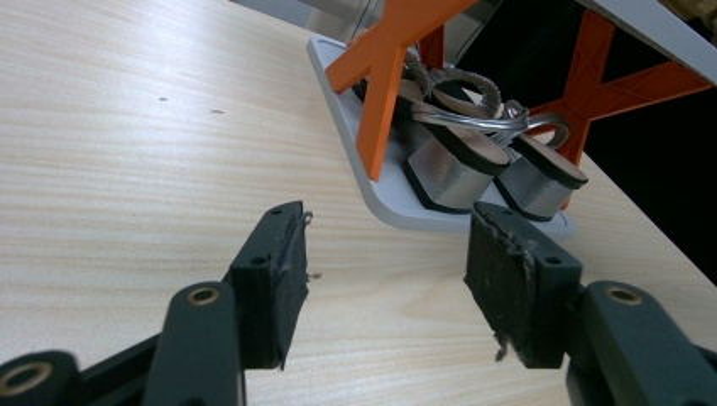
Q: What is the distance between the camera and the surface at (44, 75)?
Options: 3.7 in | 17.0 in | 7.9 in | 1.7 in
A: 7.9 in
Q: Which of these two is further from the camera: the surface at (574, 66), the surface at (146, 247)?
Options: the surface at (574, 66) | the surface at (146, 247)
A: the surface at (574, 66)
Q: The surface at (426, 261) or the surface at (545, 110): which one is nearer the camera?
Options: the surface at (545, 110) | the surface at (426, 261)
A: the surface at (426, 261)
Q: What's the distance from my viewpoint to the surface at (552, 273)?
Options: 2.7 in | 1.7 in | 4.5 in
A: 2.7 in
Q: Depth reading at the surface at (281, 43)?
Options: 64.0 in | 7.1 in | 30.8 in | 14.8 in
A: 14.8 in
